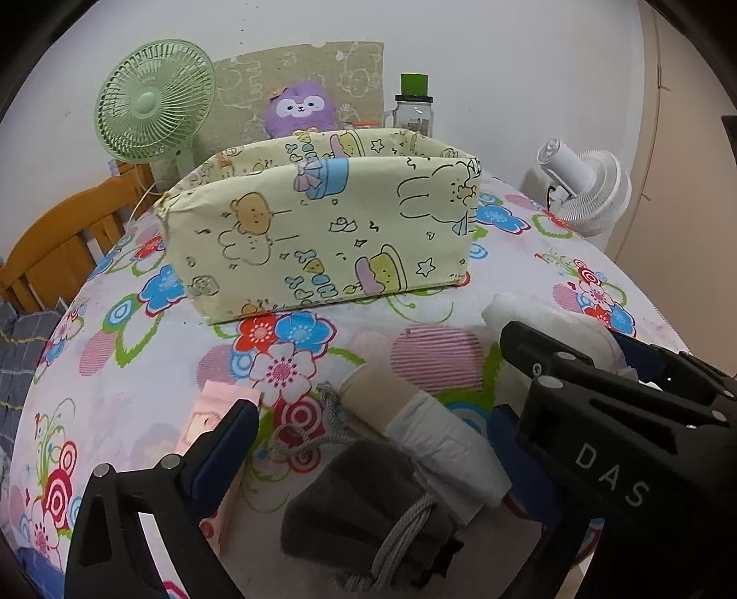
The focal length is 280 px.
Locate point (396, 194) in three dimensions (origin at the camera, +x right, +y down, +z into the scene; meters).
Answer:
(0.014, -0.070, 0.144)

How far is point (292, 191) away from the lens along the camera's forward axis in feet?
0.421

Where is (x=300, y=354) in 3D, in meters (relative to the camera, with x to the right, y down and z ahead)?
(-0.042, 0.020, 0.165)

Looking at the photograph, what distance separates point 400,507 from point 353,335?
4.50 inches

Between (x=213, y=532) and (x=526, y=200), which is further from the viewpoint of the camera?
(x=526, y=200)

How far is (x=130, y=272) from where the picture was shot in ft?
0.831

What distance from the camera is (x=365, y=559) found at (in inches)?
2.63

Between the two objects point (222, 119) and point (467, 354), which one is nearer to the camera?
point (467, 354)

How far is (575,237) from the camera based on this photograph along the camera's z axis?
0.283 meters

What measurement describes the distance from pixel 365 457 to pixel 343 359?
3.17 inches

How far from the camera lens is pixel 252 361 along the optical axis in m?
0.163

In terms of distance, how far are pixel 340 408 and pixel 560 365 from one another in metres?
0.106

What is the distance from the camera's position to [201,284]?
151 mm

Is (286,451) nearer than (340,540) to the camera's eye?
No

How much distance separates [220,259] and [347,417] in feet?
0.368

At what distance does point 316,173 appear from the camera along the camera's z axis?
0.414ft

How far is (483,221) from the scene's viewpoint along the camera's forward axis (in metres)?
0.293

